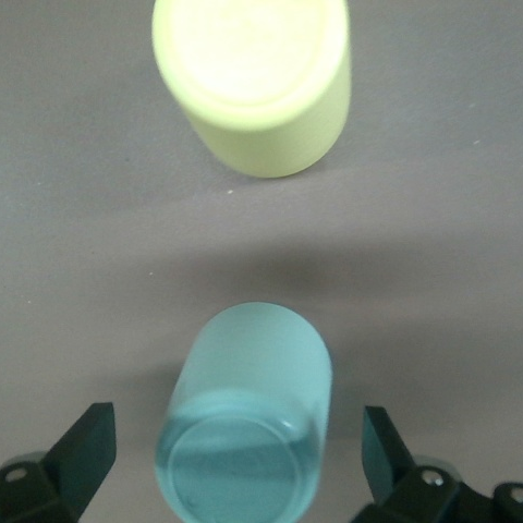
Point to a mint cup, then give the depth in centimeters. Don't guess: give not visible if it isn't shown.
Answer: (246,420), 13 centimeters
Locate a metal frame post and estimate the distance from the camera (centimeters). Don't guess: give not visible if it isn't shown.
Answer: not visible
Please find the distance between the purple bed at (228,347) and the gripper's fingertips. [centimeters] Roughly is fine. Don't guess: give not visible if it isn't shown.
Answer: not visible
